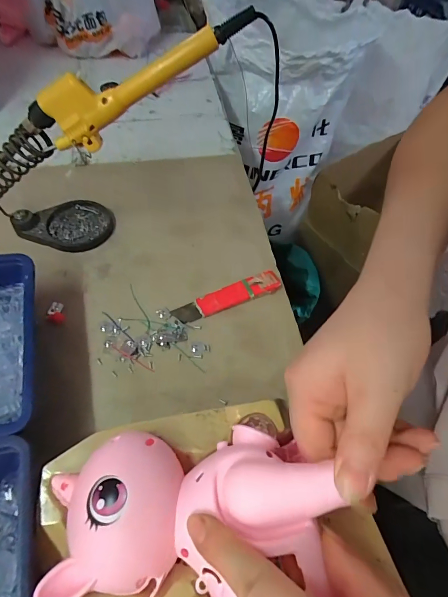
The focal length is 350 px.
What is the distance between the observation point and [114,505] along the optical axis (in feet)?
0.531

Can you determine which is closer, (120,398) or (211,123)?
(120,398)

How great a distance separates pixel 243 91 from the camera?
25.45 inches

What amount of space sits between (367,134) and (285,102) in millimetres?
594

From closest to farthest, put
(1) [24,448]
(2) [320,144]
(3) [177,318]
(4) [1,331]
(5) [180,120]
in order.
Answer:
(1) [24,448] < (4) [1,331] < (3) [177,318] < (5) [180,120] < (2) [320,144]

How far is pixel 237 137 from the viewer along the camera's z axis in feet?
2.266

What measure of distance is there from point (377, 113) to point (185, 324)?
3.435ft

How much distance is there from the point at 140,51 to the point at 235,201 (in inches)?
15.84

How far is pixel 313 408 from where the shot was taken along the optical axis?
175 mm

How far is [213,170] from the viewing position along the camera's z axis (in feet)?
1.424

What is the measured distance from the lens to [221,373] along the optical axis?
290 mm

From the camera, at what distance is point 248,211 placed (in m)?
0.399

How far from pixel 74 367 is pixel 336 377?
0.209 meters

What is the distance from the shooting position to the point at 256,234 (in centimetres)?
37.8

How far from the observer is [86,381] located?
0.278m

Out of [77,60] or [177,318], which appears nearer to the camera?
[177,318]

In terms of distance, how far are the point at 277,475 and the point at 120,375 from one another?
0.162 meters

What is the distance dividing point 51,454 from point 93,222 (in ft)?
0.766

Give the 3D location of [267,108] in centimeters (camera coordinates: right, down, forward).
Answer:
(8.0, -34.9, 63.7)

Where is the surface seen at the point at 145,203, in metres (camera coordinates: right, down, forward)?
(-0.090, -0.111, 0.403)

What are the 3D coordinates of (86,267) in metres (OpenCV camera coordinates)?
(-0.136, -0.030, 0.344)

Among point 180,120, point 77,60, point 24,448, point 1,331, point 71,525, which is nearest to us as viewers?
point 71,525

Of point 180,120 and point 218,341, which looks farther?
point 180,120
